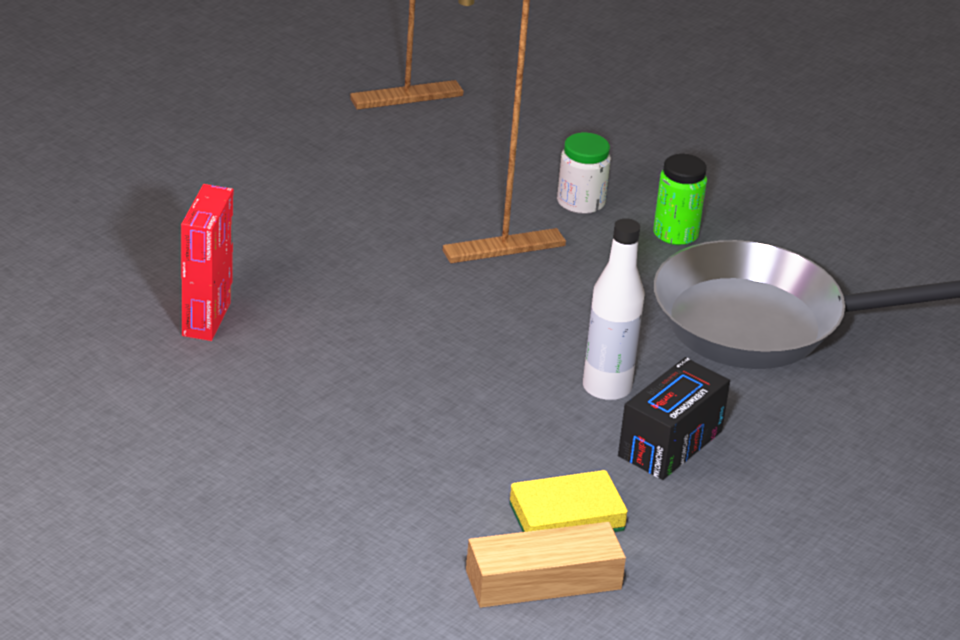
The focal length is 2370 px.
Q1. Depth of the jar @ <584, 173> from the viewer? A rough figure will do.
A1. 10ft

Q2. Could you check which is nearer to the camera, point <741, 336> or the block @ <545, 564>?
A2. the block @ <545, 564>

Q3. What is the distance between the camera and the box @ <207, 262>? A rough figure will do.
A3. 9ft

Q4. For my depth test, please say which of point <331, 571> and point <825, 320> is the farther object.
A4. point <825, 320>

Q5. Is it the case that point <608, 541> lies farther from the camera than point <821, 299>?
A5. nope

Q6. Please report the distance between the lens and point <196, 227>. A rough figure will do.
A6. 9ft

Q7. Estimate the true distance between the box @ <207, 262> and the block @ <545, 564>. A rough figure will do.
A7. 2ft

